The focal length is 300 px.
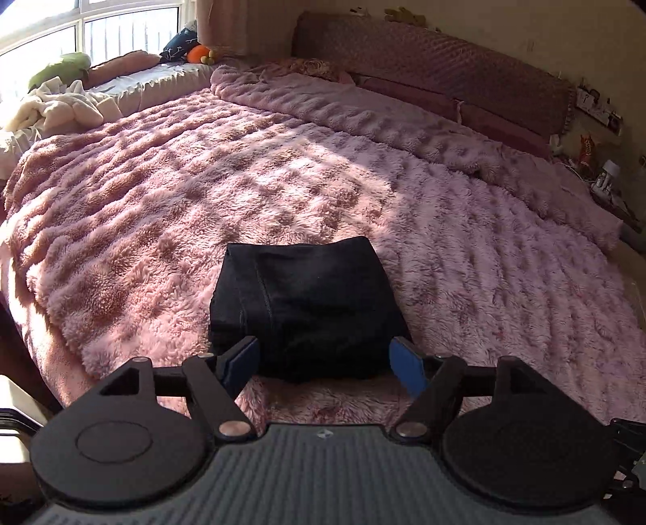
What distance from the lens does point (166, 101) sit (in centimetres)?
109.6

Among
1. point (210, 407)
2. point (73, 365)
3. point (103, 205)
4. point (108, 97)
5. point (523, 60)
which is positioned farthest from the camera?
point (523, 60)

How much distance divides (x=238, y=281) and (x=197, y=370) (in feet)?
0.946

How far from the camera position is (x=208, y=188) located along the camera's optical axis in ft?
1.855

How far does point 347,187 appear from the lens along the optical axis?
2.068ft

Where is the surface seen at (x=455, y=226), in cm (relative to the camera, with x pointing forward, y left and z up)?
(57.3, -27.3, 8.6)

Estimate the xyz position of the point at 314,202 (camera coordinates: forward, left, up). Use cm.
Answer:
(56.8, 1.6, 12.6)

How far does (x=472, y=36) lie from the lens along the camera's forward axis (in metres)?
1.470

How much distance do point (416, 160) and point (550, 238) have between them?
1.413 feet

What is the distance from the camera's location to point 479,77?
4.798 ft

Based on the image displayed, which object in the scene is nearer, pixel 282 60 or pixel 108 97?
pixel 108 97

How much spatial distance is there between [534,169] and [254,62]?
1641 millimetres

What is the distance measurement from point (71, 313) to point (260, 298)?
29.6 centimetres

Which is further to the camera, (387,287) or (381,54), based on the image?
(381,54)

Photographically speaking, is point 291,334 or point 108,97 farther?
point 108,97

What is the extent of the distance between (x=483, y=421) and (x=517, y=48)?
96.60 inches

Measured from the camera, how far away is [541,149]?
1.263 m

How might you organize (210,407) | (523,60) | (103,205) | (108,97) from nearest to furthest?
(210,407) < (103,205) < (108,97) < (523,60)

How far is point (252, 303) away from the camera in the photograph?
1.114ft

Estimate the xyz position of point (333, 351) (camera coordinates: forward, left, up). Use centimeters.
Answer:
(31.4, -1.1, -9.0)

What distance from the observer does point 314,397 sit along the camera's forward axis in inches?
12.04

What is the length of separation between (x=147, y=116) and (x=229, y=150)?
0.565m

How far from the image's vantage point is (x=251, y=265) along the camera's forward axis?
1.283 ft
